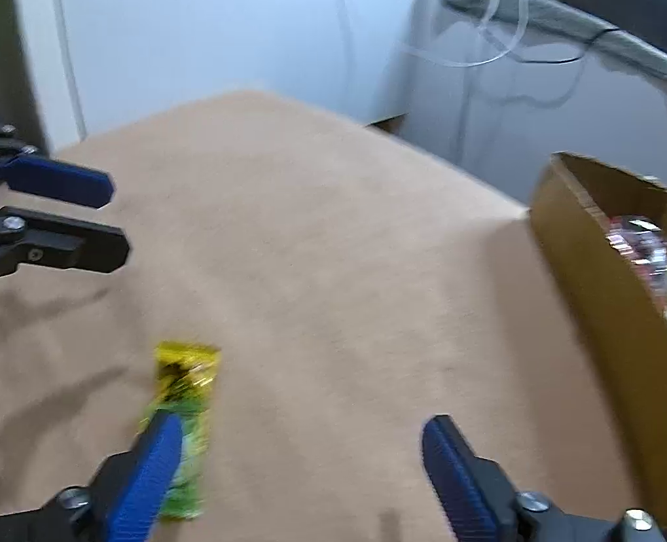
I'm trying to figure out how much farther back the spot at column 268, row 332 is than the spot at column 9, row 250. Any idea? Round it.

The spot at column 268, row 332 sits 10 cm further back.

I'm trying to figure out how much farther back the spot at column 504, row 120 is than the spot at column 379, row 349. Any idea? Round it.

The spot at column 504, row 120 sits 46 cm further back.

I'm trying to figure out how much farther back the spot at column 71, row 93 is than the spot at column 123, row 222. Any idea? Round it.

The spot at column 71, row 93 sits 7 cm further back.

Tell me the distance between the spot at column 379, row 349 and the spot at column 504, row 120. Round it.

Estimated: 63 cm.

